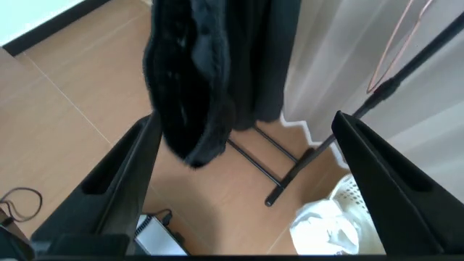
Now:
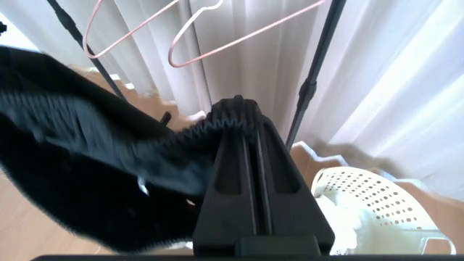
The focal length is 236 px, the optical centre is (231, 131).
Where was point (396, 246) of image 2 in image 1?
out of view
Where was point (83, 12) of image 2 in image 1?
out of view
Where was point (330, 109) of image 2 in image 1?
[381, 120]
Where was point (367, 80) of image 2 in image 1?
[437, 103]
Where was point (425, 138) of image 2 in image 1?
out of view
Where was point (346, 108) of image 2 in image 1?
[398, 124]
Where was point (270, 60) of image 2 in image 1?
[342, 51]
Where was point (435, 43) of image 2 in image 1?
out of view
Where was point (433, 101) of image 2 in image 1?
out of view
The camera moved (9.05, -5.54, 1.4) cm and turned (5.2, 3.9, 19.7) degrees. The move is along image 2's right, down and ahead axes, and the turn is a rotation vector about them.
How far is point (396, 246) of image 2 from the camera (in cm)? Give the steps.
Match in image 1: out of view, so can't triangulate
Depth by eye ≈ 91.7 cm
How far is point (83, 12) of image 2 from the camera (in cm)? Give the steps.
Match in image 1: out of view, so can't triangulate
Depth by eye ≈ 104.6 cm
